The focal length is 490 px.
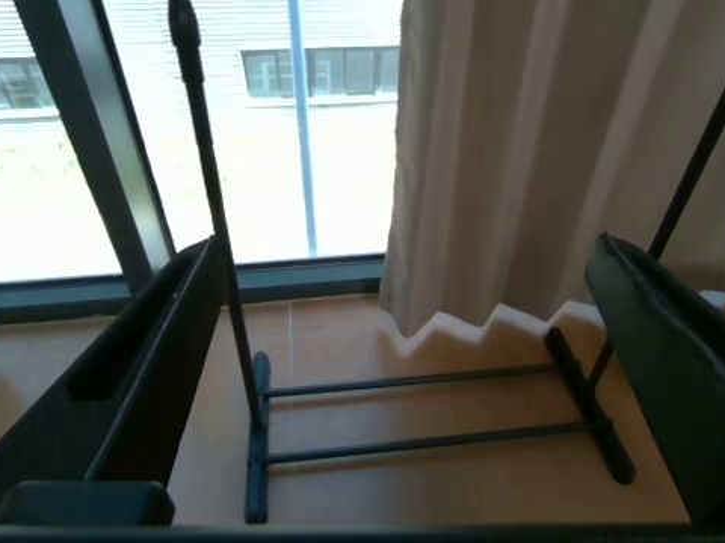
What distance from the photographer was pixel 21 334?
4.402 feet

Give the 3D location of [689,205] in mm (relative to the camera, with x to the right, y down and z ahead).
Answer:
(804, -162, 1191)

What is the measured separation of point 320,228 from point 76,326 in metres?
0.720

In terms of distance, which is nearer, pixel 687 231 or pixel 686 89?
pixel 686 89

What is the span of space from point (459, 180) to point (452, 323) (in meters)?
0.448

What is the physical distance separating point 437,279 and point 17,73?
1.009 m

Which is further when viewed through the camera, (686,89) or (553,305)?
(553,305)

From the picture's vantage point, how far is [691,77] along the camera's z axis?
0.960 m

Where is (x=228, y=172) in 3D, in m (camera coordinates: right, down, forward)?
(-0.333, -0.249, 1.250)

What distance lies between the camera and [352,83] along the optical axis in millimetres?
1134

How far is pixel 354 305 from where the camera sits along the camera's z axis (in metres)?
1.413

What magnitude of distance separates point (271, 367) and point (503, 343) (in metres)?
0.611

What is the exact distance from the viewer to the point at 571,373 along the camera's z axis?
1207 mm

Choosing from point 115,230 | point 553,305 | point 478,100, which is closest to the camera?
point 478,100

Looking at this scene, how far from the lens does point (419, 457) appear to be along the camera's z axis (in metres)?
1.068

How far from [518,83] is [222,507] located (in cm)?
99.2

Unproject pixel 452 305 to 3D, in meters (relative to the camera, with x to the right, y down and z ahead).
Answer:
(0.240, 0.089, 1.310)

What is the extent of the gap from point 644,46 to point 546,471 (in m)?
0.858

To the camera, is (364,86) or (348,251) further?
(348,251)

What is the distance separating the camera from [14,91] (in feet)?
3.417

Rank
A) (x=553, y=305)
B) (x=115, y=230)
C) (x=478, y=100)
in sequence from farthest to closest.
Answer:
1. (x=553, y=305)
2. (x=115, y=230)
3. (x=478, y=100)

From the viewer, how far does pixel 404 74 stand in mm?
911

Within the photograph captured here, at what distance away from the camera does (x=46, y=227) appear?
49.92 inches
